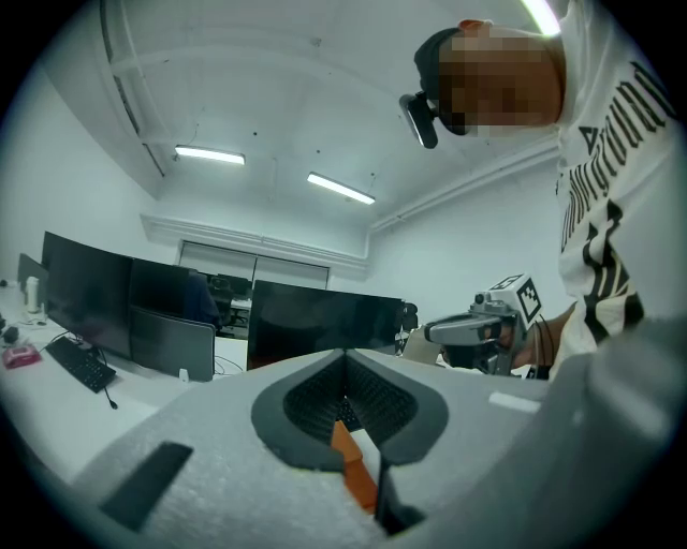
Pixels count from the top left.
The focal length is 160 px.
Any idea how far the surface at (300, 142) is from the surface at (434, 266)? Answer: around 3.1 m
Give the depth of the surface at (404, 243) relative to the camera. Answer: around 3.3 m
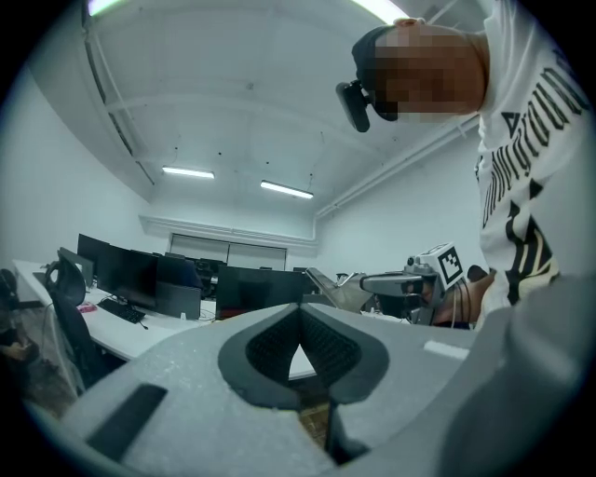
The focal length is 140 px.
Any idea how far the surface at (250, 164) is from the surface at (426, 259)? Answer: around 3.6 m
Give the depth of the surface at (395, 230) relative to the camera. Answer: around 2.3 m
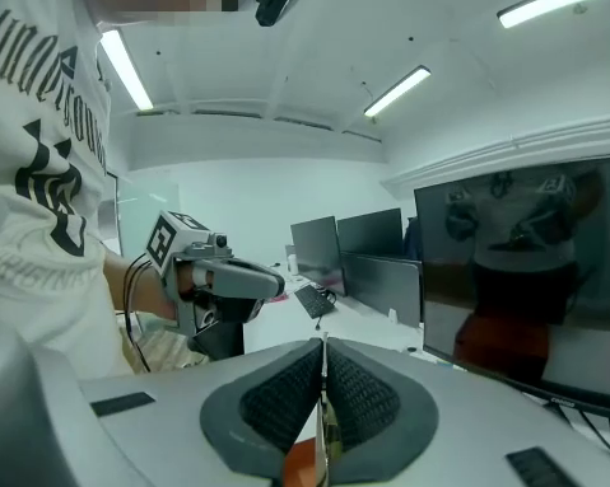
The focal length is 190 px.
Any idea how far the surface at (386, 165) is from the surface at (336, 193)? Answer: around 1.7 m
Give the depth of the surface at (450, 137) relative to the camera. Answer: around 2.6 m
